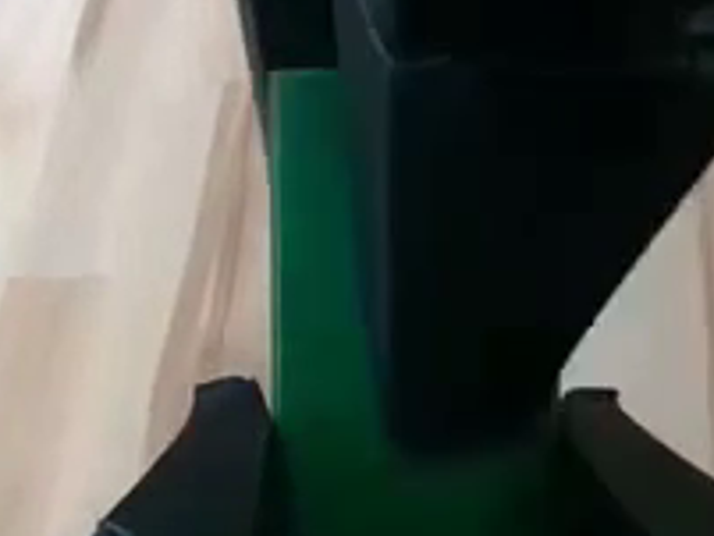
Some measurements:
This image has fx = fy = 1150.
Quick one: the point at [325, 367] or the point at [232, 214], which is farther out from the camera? the point at [232, 214]
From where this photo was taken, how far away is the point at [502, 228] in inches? 3.0 inches
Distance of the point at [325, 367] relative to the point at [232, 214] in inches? 12.8 inches
